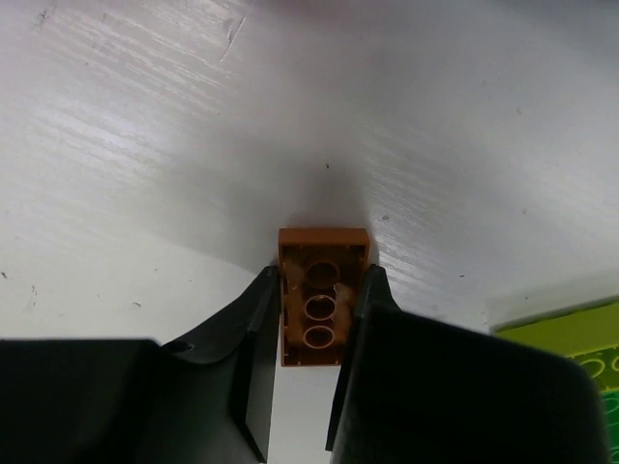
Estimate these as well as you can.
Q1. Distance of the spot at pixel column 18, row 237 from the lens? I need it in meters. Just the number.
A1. 0.136

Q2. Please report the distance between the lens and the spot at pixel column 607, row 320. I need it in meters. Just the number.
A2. 0.158

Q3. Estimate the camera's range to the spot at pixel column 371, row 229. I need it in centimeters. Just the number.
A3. 14.1

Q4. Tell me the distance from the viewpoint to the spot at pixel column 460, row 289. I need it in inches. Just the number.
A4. 6.2

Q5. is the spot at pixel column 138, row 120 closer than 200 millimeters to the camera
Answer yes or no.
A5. yes

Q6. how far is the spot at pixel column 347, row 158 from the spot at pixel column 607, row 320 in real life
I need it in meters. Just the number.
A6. 0.132

